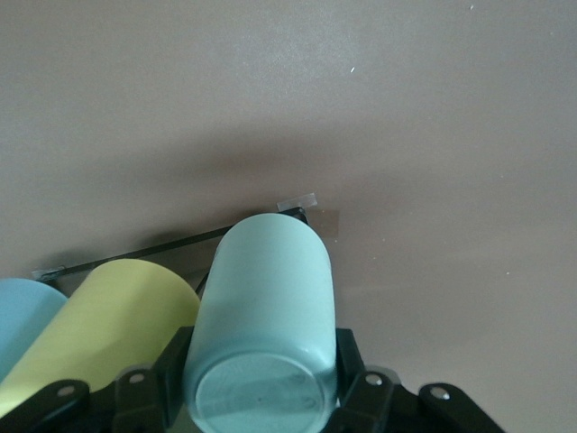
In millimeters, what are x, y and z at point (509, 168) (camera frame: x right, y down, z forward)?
(174, -39, 275)

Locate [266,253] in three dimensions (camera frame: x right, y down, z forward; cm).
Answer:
(-1.2, 1.7, 16.7)

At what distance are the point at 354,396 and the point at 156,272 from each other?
14.0 centimetres

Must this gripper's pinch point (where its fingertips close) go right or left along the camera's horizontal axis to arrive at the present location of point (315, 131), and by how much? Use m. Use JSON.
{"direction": "right", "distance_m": 0.029}

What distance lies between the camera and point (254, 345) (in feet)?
0.40

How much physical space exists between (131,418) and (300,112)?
214 millimetres

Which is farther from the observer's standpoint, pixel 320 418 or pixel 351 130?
pixel 351 130

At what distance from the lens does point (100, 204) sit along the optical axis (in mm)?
267

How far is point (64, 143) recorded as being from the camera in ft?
0.83

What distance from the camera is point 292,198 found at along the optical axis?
274 mm

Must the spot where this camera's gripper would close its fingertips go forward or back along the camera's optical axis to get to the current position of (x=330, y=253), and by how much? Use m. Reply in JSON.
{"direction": "forward", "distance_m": 0.127}

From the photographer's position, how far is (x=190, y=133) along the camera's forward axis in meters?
0.25

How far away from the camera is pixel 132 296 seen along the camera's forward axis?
18.3cm

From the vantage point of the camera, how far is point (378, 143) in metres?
0.26

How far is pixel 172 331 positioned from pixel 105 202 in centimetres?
13.6

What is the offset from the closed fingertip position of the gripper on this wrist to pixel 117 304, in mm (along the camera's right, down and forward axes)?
(-77, -16, 11)

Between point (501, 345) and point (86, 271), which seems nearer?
point (86, 271)

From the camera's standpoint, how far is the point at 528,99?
259 millimetres

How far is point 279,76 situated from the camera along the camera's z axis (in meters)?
0.24

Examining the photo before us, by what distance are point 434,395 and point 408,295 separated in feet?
0.70

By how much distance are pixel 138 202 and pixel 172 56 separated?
0.361 feet

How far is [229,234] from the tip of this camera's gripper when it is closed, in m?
0.06

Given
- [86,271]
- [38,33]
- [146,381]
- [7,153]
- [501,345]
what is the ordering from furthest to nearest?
[501,345] → [86,271] → [7,153] → [38,33] → [146,381]

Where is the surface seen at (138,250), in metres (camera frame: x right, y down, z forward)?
(-0.123, 0.026, 0.281)

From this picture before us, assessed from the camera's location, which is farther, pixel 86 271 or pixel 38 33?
pixel 86 271

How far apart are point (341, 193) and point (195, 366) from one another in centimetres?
18.3

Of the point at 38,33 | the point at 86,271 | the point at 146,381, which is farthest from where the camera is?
the point at 86,271
